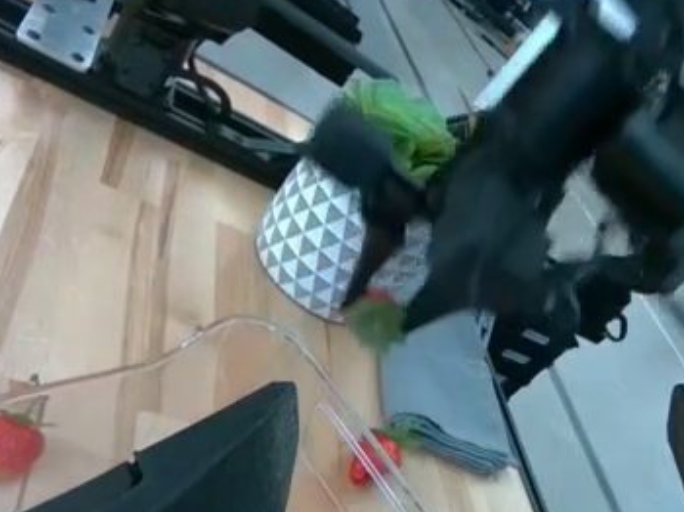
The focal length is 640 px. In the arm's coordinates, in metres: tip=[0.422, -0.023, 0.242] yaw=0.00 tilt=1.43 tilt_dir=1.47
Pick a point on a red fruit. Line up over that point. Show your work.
Red fruit: at (8, 442)
Where the gripper would land: below the picture
Error right in the picture: about -0.088 m
Error up in the picture: about 0.123 m
Picture right, in the arm's axes = (cos(yaw), sin(yaw)) = (cos(0.00), sin(0.00)) = (1.000, 0.000)
Picture up, in the arm's axes = (-sin(yaw), cos(yaw)) = (0.000, 1.000)
Move = error right * picture right + error up * picture up = -0.088 * (1.000, 0.000) + 0.123 * (0.000, 1.000) = (-0.088, 0.123) m
Target = tip + move = (0.422, -0.023) + (-0.088, 0.123) = (0.334, 0.100) m
Length of the move = sqrt((-0.088)^2 + 0.123^2) = 0.151 m
Lined up already (within 0.02 m)? 0.151 >= 0.02, so no
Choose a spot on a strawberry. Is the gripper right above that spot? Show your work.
Strawberry: at (360, 471)
Where the gripper would land: below the picture
Error right in the picture: about 0.089 m
Error up in the picture: about 0.216 m
Picture right, in the arm's axes = (cos(yaw), sin(yaw)) = (cos(0.00), sin(0.00)) = (1.000, 0.000)
Picture up, in the arm's axes = (-sin(yaw), cos(yaw)) = (0.000, 1.000)
Move = error right * picture right + error up * picture up = 0.089 * (1.000, 0.000) + 0.216 * (0.000, 1.000) = (0.089, 0.216) m
Target = tip + move = (0.422, -0.023) + (0.089, 0.216) = (0.511, 0.193) m
Length of the move = sqrt(0.089^2 + 0.216^2) = 0.234 m
Lined up (within 0.02 m)? 0.234 >= 0.02, so no
